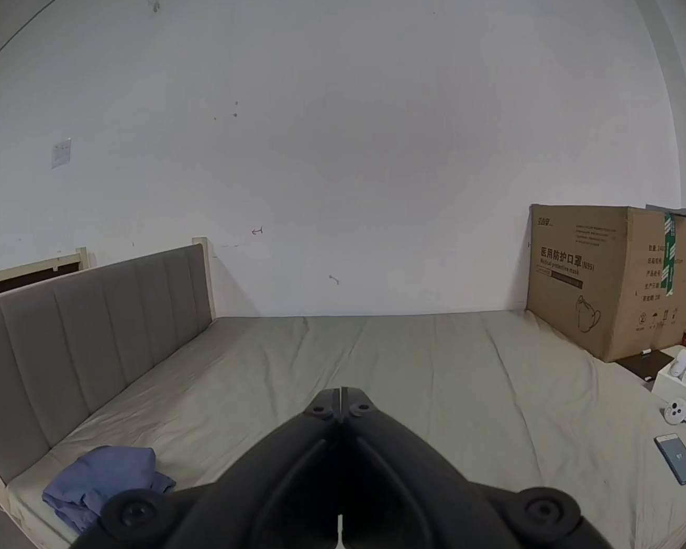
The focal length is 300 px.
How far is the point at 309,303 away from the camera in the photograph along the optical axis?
51.84 inches

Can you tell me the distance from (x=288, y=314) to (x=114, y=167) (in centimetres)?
123.7

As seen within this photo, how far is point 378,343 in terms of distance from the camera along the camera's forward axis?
1.01 metres

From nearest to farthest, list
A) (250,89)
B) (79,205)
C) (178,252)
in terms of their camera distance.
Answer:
(178,252) < (250,89) < (79,205)

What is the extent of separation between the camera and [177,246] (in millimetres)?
1290

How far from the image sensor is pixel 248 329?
117.5cm

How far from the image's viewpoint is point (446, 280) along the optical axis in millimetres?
1271

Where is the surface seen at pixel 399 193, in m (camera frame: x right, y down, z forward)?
(0.240, -0.340, 1.210)

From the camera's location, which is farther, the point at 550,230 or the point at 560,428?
the point at 550,230

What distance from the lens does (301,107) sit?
1150 millimetres

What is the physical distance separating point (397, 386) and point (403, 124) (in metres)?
1.02

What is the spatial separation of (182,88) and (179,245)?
79.4cm

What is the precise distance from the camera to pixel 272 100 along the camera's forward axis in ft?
3.76

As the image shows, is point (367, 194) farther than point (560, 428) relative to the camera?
Yes

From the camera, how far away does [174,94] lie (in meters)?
1.14

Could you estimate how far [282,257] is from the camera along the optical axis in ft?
4.21

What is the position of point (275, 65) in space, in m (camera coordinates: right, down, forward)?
(-0.304, -0.947, 1.110)

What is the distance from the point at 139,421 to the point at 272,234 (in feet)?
2.98

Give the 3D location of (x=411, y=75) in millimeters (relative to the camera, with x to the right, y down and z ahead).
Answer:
(307, -873, 1097)

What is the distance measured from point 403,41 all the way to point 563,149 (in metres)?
0.92

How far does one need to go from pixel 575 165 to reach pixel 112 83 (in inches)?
99.56

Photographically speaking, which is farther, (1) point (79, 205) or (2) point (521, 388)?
(1) point (79, 205)

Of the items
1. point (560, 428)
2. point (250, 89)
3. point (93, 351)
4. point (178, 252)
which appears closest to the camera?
point (560, 428)
